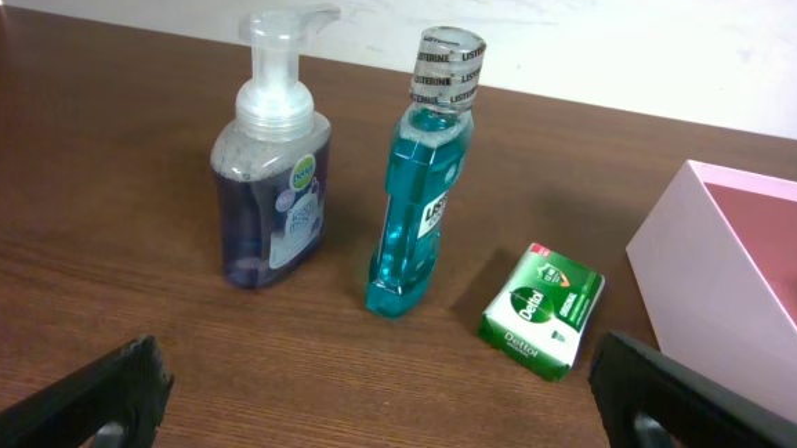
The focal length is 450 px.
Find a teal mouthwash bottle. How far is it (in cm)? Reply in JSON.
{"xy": [419, 170], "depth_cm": 21.6}
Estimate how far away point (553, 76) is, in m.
0.594
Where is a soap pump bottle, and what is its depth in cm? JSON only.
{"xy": [272, 158], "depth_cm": 23.7}
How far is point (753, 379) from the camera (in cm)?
22.1
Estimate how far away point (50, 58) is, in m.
0.506
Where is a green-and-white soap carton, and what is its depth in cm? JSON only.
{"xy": [543, 311], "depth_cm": 27.8}
